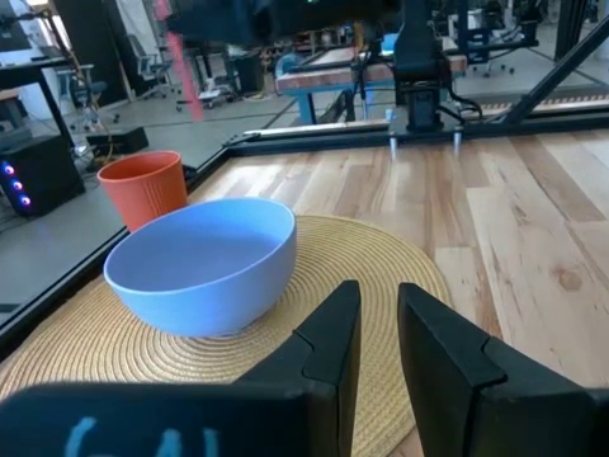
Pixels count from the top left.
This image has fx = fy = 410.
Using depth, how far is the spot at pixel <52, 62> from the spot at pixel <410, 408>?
About 454.6 cm.
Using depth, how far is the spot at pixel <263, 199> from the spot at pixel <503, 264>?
About 24.0 cm.
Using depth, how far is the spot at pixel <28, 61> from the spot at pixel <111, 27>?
About 121.1 cm.
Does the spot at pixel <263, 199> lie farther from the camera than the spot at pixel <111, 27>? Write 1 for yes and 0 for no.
0
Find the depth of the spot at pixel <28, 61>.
About 395.2 cm.
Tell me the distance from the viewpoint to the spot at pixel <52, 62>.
About 386.5 cm.
